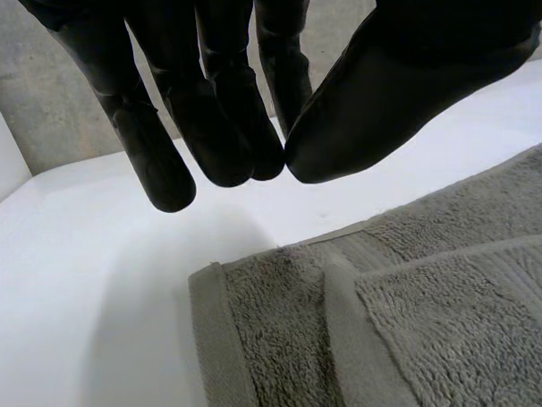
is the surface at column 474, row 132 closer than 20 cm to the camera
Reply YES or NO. NO.
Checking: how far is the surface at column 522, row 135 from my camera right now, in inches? 14.5 in.
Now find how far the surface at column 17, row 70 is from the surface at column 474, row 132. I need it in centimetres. 60.2 cm.
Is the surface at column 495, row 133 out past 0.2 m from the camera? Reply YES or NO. YES.
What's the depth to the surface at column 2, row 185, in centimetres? 45.4 cm.
